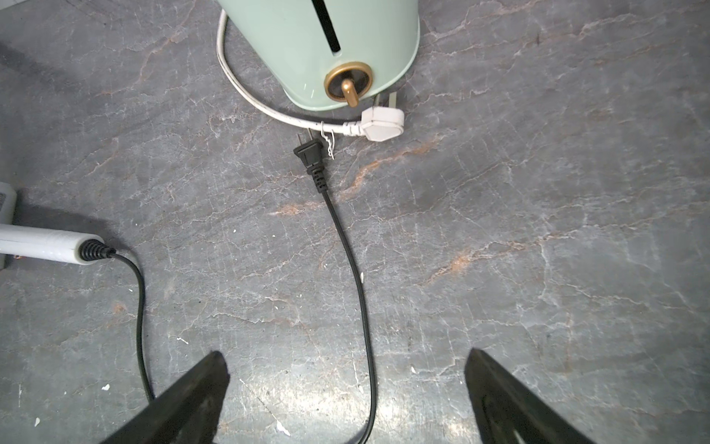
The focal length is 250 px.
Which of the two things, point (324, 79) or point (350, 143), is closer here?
point (324, 79)

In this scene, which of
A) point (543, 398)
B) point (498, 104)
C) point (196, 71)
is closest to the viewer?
point (543, 398)

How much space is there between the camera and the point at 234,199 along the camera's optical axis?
0.27m

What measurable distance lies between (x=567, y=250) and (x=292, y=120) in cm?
26.0

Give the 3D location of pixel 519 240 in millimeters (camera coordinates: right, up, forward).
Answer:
(140, -15, 202)

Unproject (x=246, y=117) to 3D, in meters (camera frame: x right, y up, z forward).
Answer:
(-0.113, 0.108, 0.278)

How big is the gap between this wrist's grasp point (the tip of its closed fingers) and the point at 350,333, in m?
0.14

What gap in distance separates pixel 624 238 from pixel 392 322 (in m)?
0.18

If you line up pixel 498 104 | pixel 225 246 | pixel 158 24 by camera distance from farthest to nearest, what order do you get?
pixel 158 24
pixel 225 246
pixel 498 104

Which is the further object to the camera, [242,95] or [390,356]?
[242,95]

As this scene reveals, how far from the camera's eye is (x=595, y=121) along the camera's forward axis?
0.20m

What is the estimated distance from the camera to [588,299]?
0.19 meters

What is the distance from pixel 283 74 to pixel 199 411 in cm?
20.6

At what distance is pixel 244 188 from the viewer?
0.882 ft

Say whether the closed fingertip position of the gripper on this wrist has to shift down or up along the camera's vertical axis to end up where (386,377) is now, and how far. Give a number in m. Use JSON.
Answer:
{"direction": "down", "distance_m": 0.076}

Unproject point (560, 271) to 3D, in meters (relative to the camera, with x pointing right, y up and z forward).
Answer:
(0.166, -0.036, 0.193)

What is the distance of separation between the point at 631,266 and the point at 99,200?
21.58 inches

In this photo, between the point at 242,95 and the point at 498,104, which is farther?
the point at 242,95

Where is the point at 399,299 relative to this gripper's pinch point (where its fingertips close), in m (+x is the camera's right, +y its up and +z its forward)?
(0.045, -0.014, 0.124)

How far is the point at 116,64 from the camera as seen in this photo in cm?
33.6

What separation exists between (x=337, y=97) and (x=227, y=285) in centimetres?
20.7

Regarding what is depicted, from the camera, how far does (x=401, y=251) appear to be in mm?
223

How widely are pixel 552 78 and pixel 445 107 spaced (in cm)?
8.5

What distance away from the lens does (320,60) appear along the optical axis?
18.0 cm

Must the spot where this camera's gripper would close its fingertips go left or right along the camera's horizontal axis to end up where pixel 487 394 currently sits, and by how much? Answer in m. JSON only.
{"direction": "right", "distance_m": 0.046}

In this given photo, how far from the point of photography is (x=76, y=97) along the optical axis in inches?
13.72

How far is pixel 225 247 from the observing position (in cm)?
26.7
